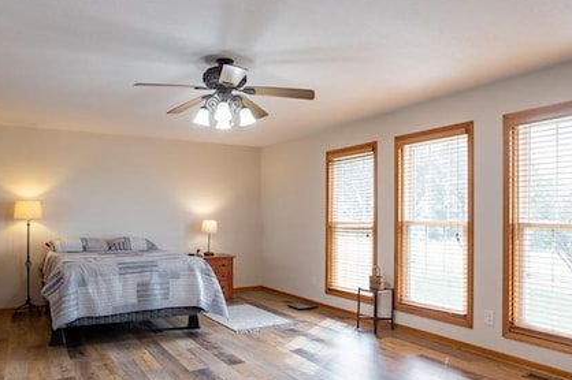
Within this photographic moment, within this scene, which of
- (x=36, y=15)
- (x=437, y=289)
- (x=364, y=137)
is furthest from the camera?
(x=364, y=137)

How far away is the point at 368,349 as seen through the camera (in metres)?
4.08

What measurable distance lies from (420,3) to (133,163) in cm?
479

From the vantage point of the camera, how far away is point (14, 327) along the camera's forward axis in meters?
4.58

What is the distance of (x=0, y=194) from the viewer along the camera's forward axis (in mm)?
5355

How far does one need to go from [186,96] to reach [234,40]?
1.44m

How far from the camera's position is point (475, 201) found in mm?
4123

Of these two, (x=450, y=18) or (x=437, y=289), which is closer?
(x=450, y=18)

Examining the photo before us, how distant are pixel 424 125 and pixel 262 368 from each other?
2853 millimetres

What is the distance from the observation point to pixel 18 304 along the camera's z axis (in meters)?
5.36

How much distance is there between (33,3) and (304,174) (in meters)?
4.45

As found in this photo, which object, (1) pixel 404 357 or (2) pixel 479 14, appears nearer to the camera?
(2) pixel 479 14

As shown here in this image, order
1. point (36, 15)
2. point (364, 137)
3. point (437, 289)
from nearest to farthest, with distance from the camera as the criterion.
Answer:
point (36, 15) → point (437, 289) → point (364, 137)

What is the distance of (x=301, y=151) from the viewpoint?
256 inches

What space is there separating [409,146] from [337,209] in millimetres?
1396

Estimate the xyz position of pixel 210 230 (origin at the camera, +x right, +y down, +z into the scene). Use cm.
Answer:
(-112, 59, 641)

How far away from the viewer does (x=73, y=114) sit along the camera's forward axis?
487 centimetres

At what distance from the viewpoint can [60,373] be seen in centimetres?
324

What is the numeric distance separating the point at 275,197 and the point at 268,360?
3.63m

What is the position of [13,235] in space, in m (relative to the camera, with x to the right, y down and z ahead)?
(-3.45, 0.58, 5.38)

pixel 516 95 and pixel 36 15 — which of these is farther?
pixel 516 95

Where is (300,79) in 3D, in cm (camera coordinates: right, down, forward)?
(11, -91, 380)

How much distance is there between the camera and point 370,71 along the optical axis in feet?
11.9
